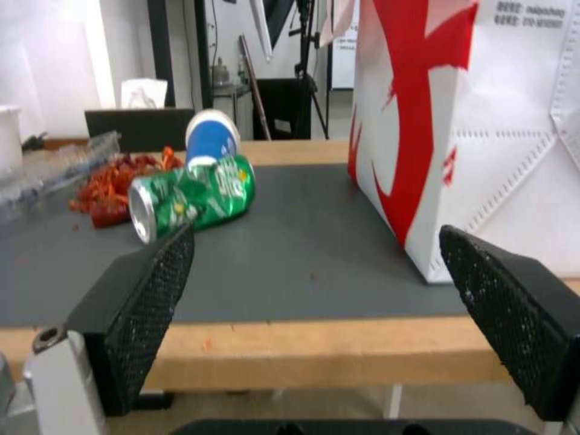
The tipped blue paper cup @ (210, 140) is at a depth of 45.0 centimeters.
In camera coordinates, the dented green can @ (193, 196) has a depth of 33.3 centimeters.
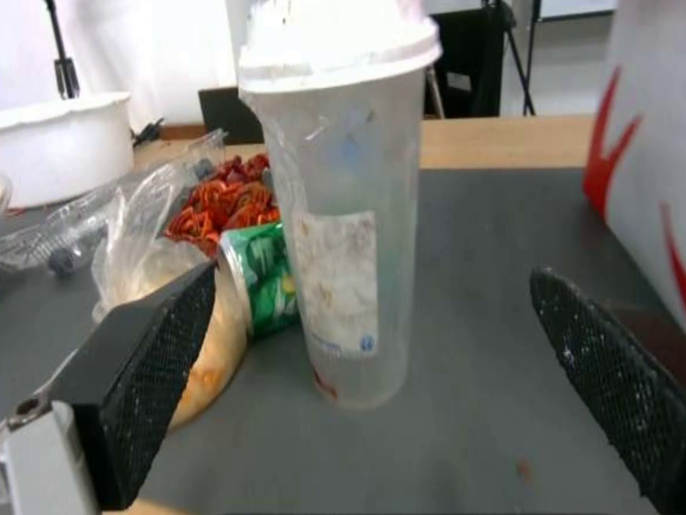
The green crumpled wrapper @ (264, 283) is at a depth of 24.3 centimeters.
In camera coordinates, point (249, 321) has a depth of 23.9 centimeters.
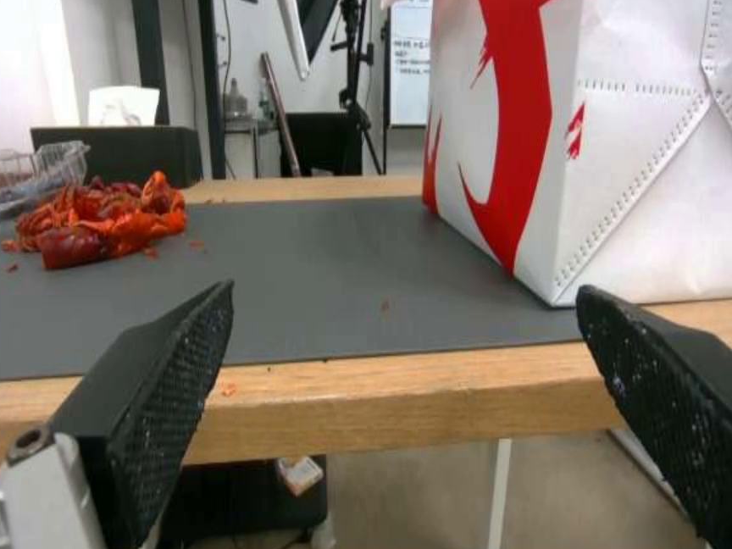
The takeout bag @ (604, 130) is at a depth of 21.7 centimeters.
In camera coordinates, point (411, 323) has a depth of 22.7 centimeters.
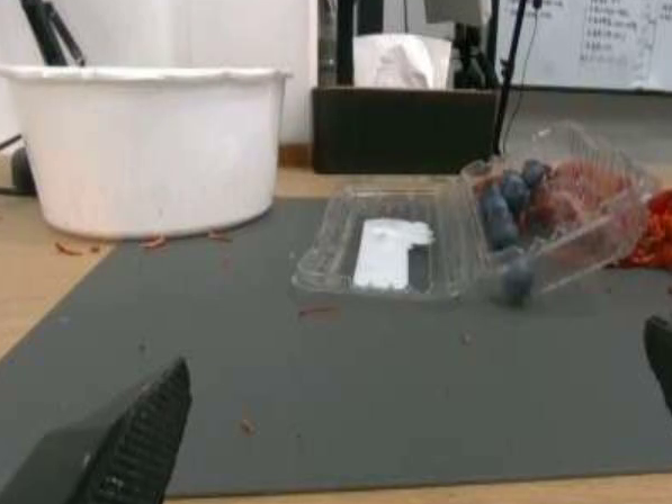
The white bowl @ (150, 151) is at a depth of 39.7 centimeters.
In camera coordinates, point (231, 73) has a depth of 40.3 centimeters.
